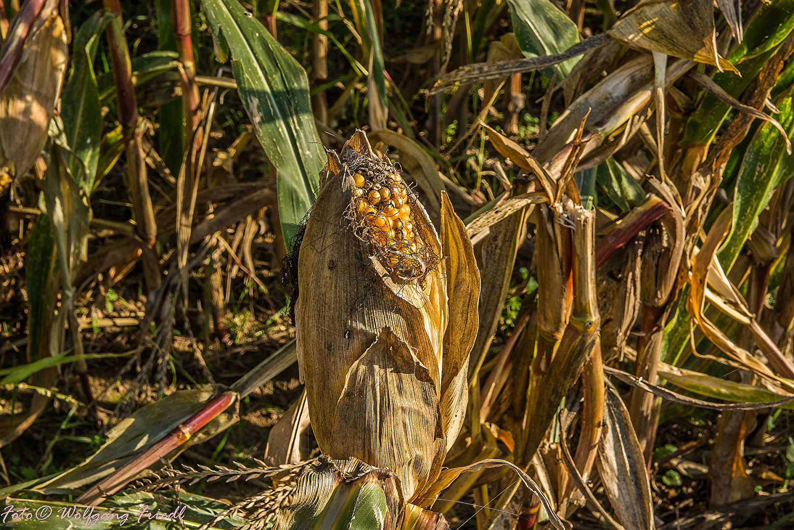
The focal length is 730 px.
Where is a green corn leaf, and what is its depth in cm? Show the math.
Position in the image: (83, 103)
Endpoints: (80, 186), (91, 16)
Size in the image = √((91 − 80)² + (186 − 16)²) = 170 px
Physical size ≈ 16.1 cm
Distance from the camera = focal length × physical size / size in the image = 730 × 16.1 / 170 = 69.1 cm
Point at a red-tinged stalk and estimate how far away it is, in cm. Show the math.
Position in the image: (195, 421)
Endpoints: (81, 502), (295, 350)
Size in the image = √((295 − 81)² + (502 − 350)²) = 262 px
Physical size ≈ 17.3 cm
Distance from the camera = focal length × physical size / size in the image = 730 × 17.3 / 262 = 48.2 cm
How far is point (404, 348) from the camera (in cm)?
37.3
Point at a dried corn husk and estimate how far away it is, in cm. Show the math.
Position in the image: (384, 325)
Endpoints: (359, 131), (407, 500)
Size in the image = √((407 − 359)² + (500 − 131)²) = 372 px
Physical size ≈ 19.4 cm
Distance from the camera = focal length × physical size / size in the image = 730 × 19.4 / 372 = 38.1 cm
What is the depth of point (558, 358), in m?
0.511
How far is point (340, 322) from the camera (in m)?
0.376
